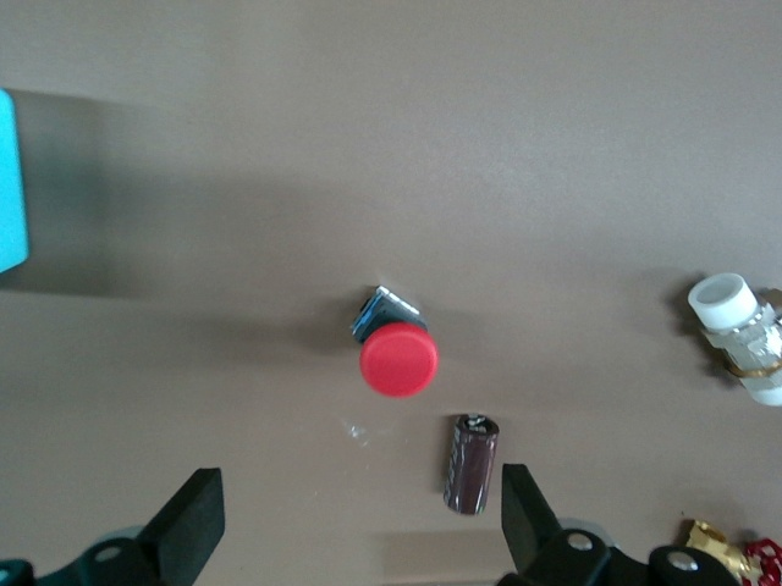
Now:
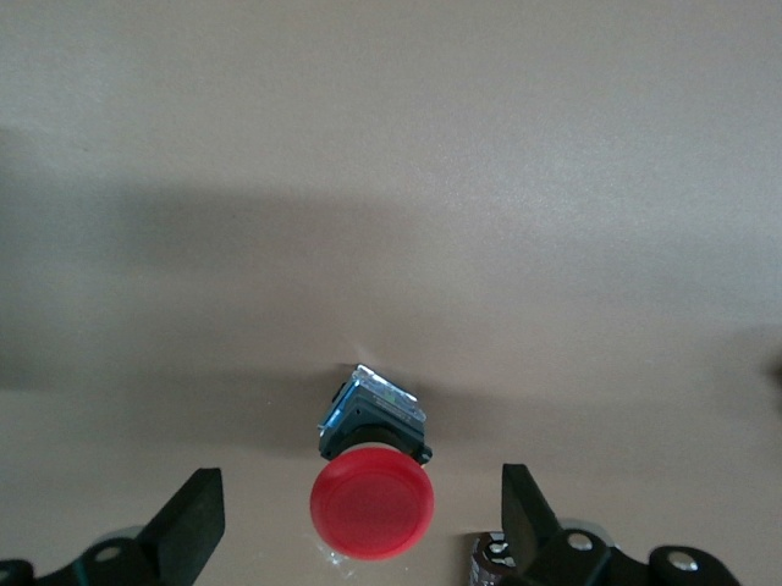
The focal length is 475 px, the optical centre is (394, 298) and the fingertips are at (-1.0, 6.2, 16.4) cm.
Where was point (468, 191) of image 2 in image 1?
[461, 163]
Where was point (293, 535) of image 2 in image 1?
[326, 413]
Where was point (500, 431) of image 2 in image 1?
[478, 339]
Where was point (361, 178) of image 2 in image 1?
[386, 151]
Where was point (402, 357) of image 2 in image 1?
[410, 282]
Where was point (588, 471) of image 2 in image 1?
[539, 370]
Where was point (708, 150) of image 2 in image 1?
[628, 140]
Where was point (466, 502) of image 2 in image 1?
[452, 390]
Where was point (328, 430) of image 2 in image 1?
[361, 326]
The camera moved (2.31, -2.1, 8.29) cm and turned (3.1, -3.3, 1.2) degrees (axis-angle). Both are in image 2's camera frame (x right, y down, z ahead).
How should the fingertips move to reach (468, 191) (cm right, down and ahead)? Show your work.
In image 1: (461, 163)
Lens distortion: small
With the camera's turn undone = (461, 163) rotated by (-3.1, 3.3, -1.2) degrees = (485, 188)
Shift in x = 485 - 468 = 17 px
Pixels from centre = 485 - 394 = 91 px
Depth = (focal length × move right - pixels from centre × move ahead) / shift = (475 × 2.31 - 91 × 8.29) / 17 = (1097.25 - 754.39) / 17 = 342.86 / 17 = 20.2 cm
Right of the camera = (x - centre x) × depth / focal length = (468 - 394) × 20.2 / 475 = 3.1 cm
Down from the camera = (y - centre y) × depth / focal length = (191 - 298) × 20.2 / 475 = -4.6 cm
From the fingertips = (right, down, depth) - fingertips = (3.1, -4.6, 20.2) - (-1.0, 6.2, 16.4) = (4.1, -10.8, 3.8) cm
Would the fingertips close on that exact spot? no
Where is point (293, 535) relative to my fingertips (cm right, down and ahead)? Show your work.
In image 1: (326, 413)
Lens distortion: small
With the camera's turn undone = (326, 413) rotated by (-3.1, 3.3, -1.2) degrees = (356, 441)
Shift in y = 441 - 535 = -94 px
Pixels from centre = 441 - 298 = 143 px
Depth = (focal length × move down - pixels from centre × move ahead) / shift = (475 × (-2.1) - 143 × 8.29) / (-94) = (-997.5 - 1185.47) / (-94) = -2182.97 / (-94) = 23.2 cm
Right of the camera = (x - centre x) × depth / focal length = (293 - 394) × 23.2 / 475 = -4.9 cm
Down from the camera = (y - centre y) × depth / focal length = (535 - 298) × 23.2 / 475 = 11.6 cm
From the fingertips = (right, down, depth) - fingertips = (-4.9, 11.6, 23.2) - (-1.0, 6.2, 16.4) = (-3.9, 5.4, 6.8) cm
Would the fingertips close on that exact spot? no
